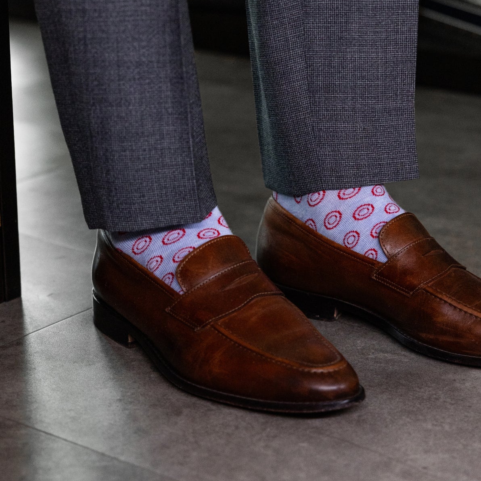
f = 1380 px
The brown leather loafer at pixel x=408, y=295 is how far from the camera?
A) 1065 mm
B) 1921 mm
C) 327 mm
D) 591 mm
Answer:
A) 1065 mm
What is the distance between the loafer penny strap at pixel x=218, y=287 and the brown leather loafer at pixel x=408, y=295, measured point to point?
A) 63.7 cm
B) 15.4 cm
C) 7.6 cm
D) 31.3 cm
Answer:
B) 15.4 cm
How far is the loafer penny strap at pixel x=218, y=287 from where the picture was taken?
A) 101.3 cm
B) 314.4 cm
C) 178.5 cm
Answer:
A) 101.3 cm
